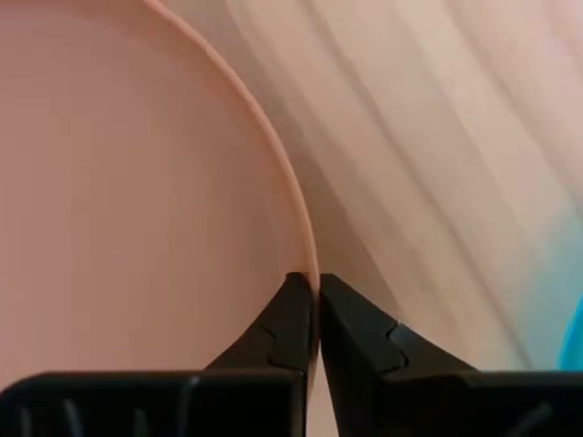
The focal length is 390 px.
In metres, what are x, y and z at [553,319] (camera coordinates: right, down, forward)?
(0.087, 0.034, 0.132)

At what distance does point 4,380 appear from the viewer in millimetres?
135

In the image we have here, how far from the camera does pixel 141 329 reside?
12.6 cm

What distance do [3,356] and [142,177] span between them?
0.276 ft

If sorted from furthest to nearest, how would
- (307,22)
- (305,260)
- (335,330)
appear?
(307,22)
(305,260)
(335,330)

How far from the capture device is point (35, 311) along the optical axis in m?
0.13

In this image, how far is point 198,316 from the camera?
0.12 meters

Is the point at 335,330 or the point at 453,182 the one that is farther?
the point at 453,182

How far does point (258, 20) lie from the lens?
0.422ft

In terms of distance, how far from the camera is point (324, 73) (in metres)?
0.13

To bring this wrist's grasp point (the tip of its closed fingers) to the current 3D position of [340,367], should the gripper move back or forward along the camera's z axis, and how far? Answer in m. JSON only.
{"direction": "back", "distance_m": 0.025}

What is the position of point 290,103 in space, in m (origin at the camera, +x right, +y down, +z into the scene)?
(0.000, -0.038, 0.130)

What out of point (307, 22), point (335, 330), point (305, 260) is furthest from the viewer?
point (307, 22)

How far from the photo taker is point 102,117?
0.385 ft

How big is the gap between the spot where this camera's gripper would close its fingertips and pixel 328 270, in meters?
0.02

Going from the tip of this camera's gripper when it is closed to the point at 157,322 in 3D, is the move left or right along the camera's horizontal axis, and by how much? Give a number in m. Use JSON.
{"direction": "left", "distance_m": 0.051}

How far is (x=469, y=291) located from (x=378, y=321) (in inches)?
2.77

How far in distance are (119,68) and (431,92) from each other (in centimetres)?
9.8

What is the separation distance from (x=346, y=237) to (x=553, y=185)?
0.07 metres

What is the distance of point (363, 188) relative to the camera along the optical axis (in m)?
0.13

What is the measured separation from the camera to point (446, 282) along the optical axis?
132 millimetres

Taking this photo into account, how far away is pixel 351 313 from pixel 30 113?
0.379 ft

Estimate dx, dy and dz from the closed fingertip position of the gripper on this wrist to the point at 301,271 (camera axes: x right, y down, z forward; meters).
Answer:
(-0.005, -0.004, 0.000)

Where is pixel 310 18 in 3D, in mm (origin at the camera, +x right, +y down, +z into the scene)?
(6, -66, 128)

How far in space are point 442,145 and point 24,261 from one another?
0.475 ft

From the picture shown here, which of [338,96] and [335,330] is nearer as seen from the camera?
[335,330]
